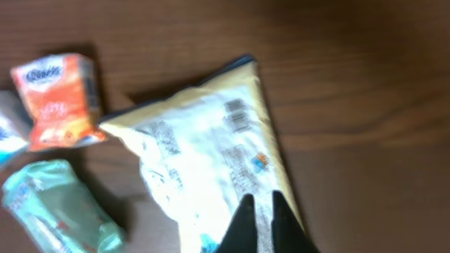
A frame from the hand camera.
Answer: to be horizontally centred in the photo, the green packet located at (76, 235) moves right.
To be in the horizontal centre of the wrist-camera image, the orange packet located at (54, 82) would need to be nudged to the right.
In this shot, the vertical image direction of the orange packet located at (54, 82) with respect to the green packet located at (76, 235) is up.
